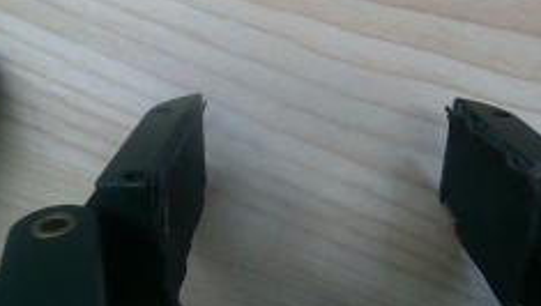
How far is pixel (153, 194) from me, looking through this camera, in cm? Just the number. 6.8
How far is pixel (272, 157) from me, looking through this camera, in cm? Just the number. 11.5
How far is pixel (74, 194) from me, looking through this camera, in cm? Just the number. 11.1
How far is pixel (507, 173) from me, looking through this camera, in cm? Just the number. 7.4
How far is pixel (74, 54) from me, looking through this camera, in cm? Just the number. 12.5
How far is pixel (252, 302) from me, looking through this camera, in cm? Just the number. 10.3
